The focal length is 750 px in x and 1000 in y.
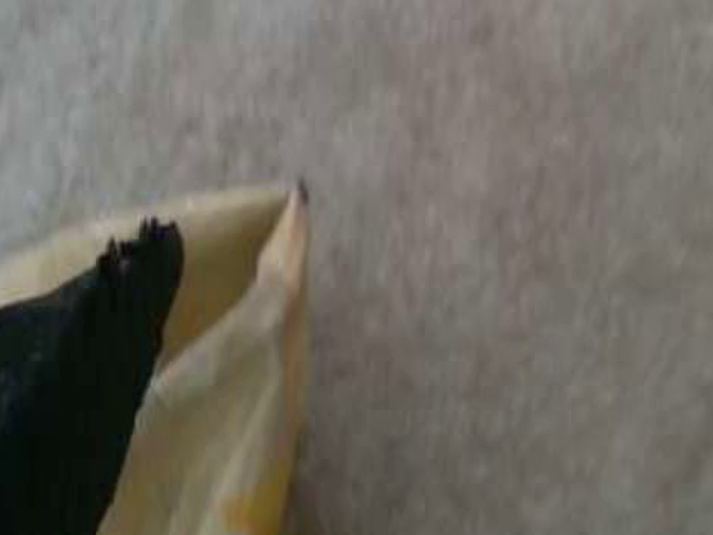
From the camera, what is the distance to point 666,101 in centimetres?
18.3

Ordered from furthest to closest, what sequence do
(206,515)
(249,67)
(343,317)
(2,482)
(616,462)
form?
(249,67), (343,317), (616,462), (206,515), (2,482)

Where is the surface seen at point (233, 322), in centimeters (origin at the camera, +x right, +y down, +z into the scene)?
(-2.1, 0.7, 13.2)

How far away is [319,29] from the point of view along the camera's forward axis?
9.13 inches

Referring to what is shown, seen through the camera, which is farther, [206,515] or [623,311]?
[623,311]

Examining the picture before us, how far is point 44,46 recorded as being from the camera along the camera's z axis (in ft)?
0.904

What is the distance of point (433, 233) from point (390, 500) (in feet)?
0.174

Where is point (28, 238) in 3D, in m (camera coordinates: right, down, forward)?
(-0.104, -0.007, 0.248)

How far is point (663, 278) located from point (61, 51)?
0.694 ft

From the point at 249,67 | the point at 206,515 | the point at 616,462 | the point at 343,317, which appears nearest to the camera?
the point at 206,515

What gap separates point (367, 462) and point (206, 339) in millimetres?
62

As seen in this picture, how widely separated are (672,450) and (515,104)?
0.262 feet

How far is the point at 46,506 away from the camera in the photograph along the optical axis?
0.087 m

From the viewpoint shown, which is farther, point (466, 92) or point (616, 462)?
point (466, 92)

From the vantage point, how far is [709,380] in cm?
15.8

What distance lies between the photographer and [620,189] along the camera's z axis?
0.589ft

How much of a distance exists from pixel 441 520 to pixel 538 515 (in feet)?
0.074

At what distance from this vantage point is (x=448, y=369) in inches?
7.14

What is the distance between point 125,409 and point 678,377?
0.118 meters

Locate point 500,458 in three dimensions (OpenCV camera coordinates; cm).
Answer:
(3.4, 3.3, 17.0)

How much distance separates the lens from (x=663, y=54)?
0.613ft

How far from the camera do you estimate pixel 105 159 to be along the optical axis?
0.809ft

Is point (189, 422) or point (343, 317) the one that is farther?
point (343, 317)
